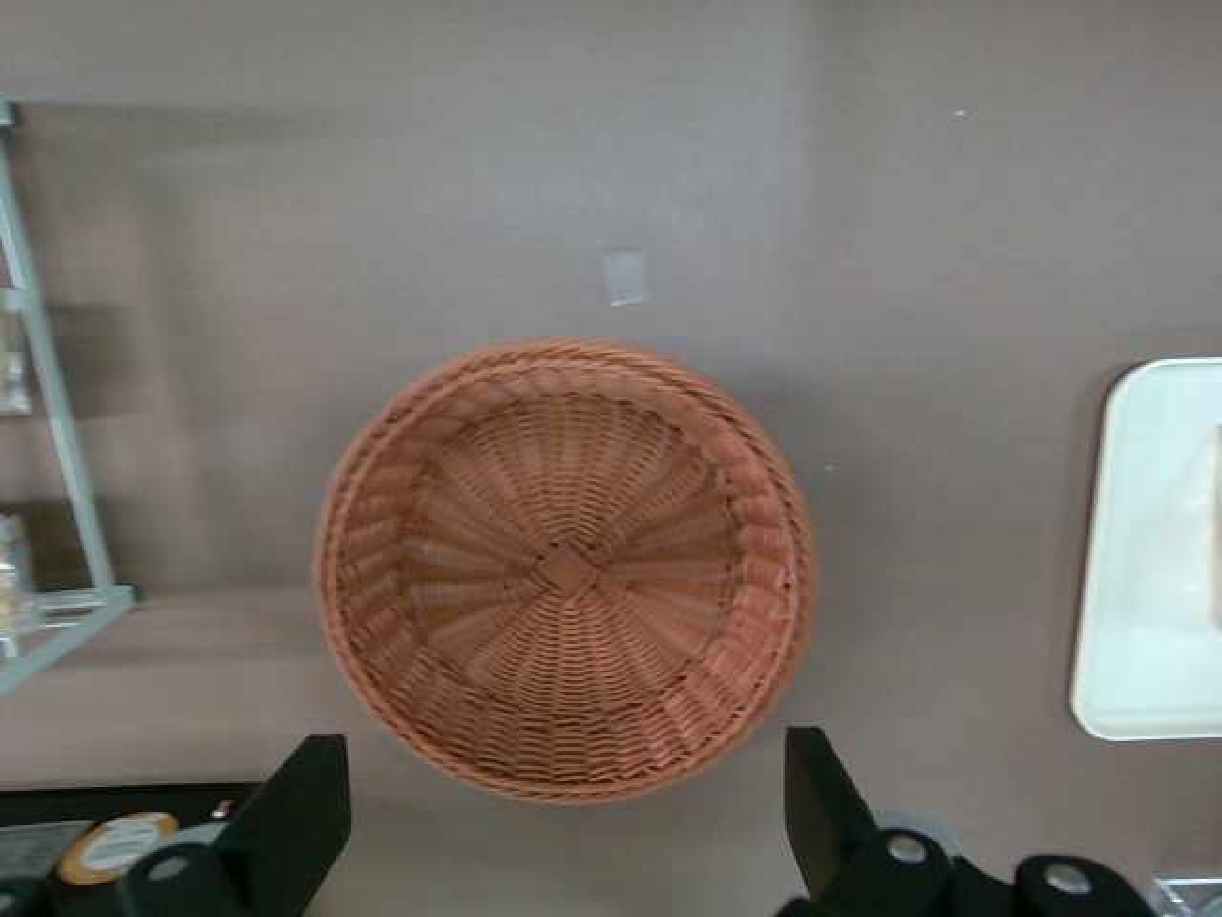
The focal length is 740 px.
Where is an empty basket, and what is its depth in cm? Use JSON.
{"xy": [365, 631], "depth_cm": 46.1}
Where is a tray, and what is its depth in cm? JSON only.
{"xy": [1146, 572], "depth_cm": 49.4}
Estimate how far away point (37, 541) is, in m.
0.49
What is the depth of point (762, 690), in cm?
45.5
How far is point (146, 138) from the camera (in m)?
0.44
